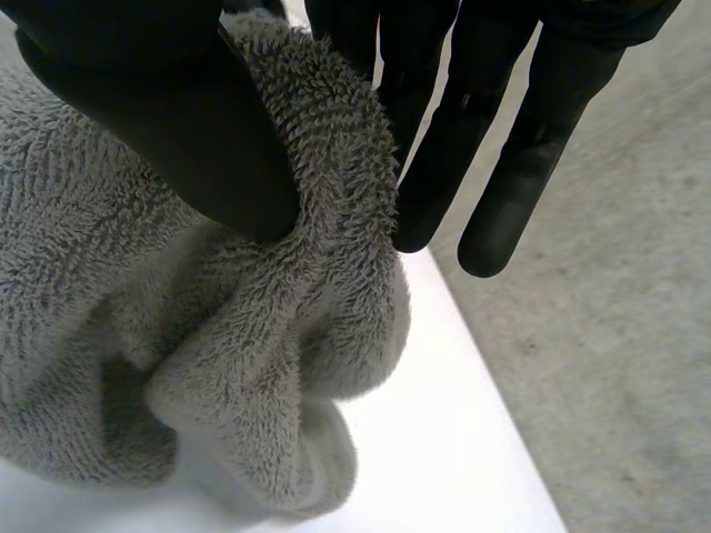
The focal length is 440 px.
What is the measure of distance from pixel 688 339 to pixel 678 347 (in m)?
0.015

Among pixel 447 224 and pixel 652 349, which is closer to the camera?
pixel 652 349

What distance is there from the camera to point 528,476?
23.60 inches

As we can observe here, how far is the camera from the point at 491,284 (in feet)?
2.272

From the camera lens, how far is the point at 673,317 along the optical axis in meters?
0.546

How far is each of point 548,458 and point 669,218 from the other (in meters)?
0.367

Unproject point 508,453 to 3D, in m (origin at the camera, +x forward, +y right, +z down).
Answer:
(0.589, 0.212, 0.258)

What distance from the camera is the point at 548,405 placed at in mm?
630

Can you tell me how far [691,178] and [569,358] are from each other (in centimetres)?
27.9

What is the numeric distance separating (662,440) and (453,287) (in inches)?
13.47

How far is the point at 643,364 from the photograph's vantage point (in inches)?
22.17

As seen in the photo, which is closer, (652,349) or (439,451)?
(439,451)

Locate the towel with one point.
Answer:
(223,368)

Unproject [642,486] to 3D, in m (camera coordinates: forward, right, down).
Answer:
(0.555, 0.373, 0.288)

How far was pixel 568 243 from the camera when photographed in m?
0.626

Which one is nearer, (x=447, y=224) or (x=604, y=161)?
(x=604, y=161)

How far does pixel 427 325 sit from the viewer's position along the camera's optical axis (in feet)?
1.977

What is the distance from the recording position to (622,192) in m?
0.588
